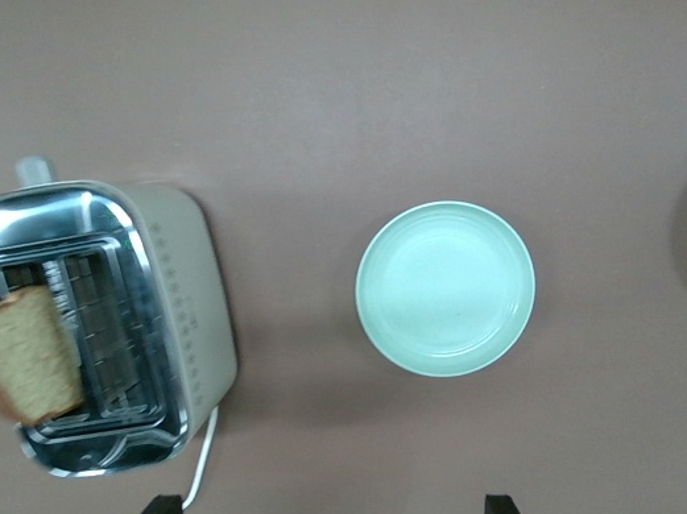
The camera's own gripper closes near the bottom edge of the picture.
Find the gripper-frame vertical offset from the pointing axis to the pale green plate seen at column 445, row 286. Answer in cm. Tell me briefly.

Shift 5.5 cm up.

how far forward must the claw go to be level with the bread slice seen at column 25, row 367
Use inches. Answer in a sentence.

Along the gripper's pointing direction, the bread slice seen at column 25, row 367 lies ahead of the fingertips by 9.3 in.

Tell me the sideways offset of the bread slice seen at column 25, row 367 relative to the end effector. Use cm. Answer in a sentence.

Laterally, the bread slice seen at column 25, row 367 lies away from the gripper tips by 26.1 cm to the left.

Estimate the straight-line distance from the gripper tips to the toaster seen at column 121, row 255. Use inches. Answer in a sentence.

The distance from the fingertips to the toaster seen at column 121, row 255 is 12.7 in.

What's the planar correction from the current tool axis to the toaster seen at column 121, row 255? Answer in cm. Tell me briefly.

Go 18.6 cm to the left and 8.7 cm up.

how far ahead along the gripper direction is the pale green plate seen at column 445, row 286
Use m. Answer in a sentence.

In the pointing direction, the distance still to close between the jaws and the pale green plate seen at column 445, row 286 is 0.429 m.

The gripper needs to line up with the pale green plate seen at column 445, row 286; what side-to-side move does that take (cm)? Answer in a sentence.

The side-to-side move that centers the gripper on the pale green plate seen at column 445, row 286 is 9.8 cm to the right.

